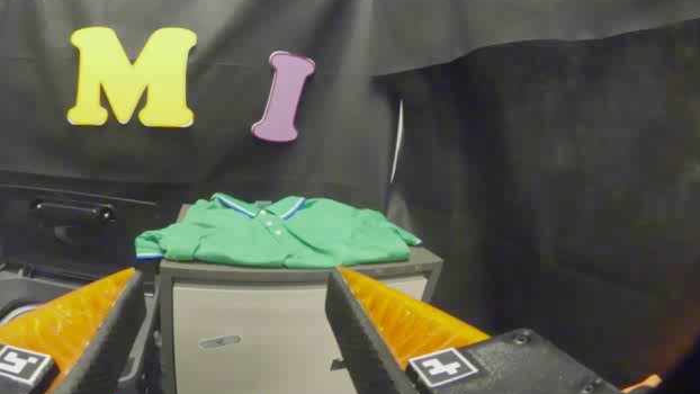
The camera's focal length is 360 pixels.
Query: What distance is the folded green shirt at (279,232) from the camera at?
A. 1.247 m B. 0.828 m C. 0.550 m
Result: C.
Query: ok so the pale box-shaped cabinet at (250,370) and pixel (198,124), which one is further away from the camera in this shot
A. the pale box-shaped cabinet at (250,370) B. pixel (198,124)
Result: B.
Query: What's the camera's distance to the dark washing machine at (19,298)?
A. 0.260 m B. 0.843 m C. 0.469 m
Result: C.
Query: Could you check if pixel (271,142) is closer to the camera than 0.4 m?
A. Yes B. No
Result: B.
